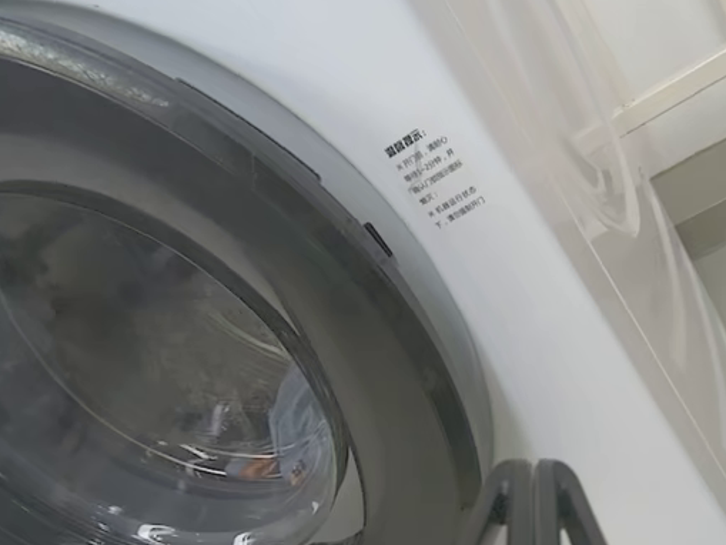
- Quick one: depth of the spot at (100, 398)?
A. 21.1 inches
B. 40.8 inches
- A
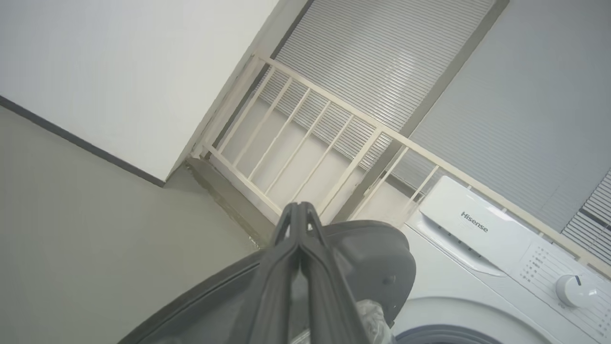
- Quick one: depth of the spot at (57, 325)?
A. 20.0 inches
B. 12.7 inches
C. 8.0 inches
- A
